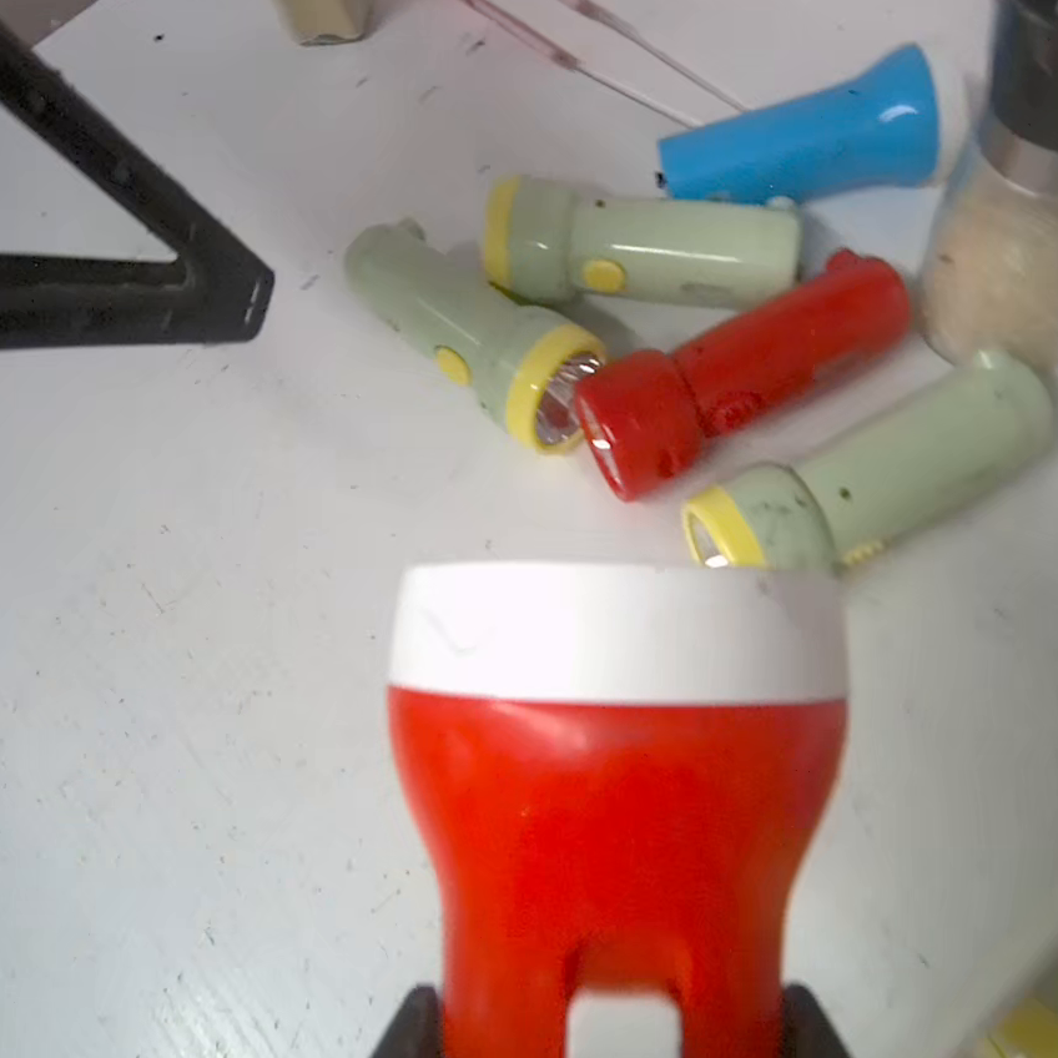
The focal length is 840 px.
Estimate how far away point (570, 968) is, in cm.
7.2
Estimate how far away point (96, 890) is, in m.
0.285
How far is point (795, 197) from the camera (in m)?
0.345
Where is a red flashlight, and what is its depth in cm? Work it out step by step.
Position in the image: (669, 399)
Edge pixels: (591, 450), (896, 272)
Apparent size = √((896 − 591)² + (450 − 272)²) = 353 px
True size ≈ 12.4 cm
Depth = focal length × true size ÷ apparent size = 840 × 12.4 ÷ 353 = 29.5 cm
